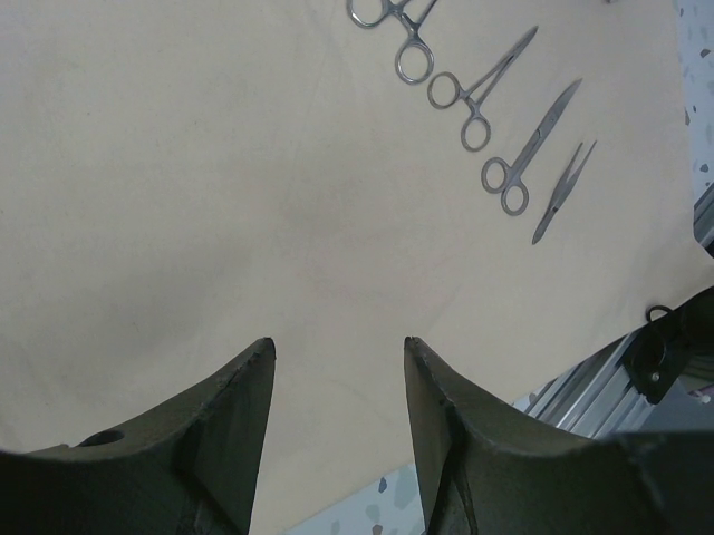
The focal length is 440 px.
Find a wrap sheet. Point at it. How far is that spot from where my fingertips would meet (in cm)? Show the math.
Where the fingertips would meet: pixel (340, 342), depth ≈ 14.8 cm
Wrap sheet: pixel (227, 175), depth ≈ 25.7 cm
Ahead = object depth − fingertip depth = 25.7 − 14.8 = 10.9 cm
Right of the fingertips ≈ -7.3 cm
Down from the fingertips ≈ -8.1 cm
Distance = √(ahead² + right² + down²) = √(10.9² + (-7.3)² + (-8.1)²) = 15.4 cm
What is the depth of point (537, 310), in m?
0.370
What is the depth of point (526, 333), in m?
0.367
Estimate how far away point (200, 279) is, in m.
0.254
